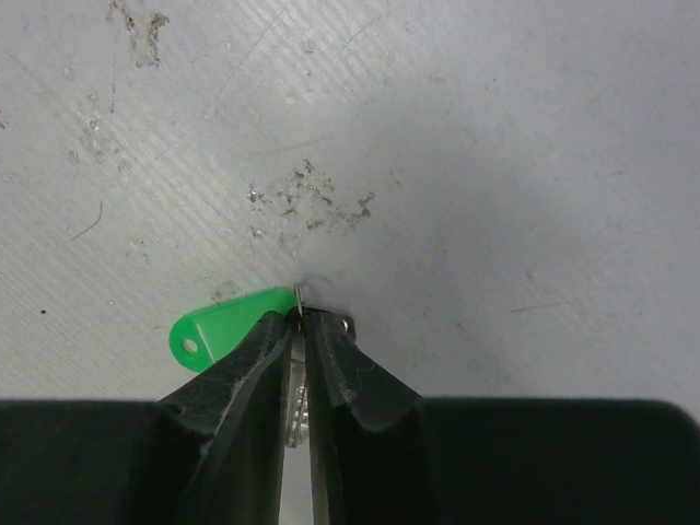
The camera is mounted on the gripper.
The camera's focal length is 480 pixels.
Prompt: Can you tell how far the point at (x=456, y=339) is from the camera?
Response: ~15.5 centimetres

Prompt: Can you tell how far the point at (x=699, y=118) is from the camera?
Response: ~13.6 centimetres

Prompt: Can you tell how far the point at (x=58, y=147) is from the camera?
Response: ~14.1 centimetres

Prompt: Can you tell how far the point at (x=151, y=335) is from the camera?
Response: ~15.8 centimetres

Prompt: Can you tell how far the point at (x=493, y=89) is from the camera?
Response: ~13.5 centimetres

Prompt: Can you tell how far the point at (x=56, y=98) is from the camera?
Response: ~13.7 centimetres

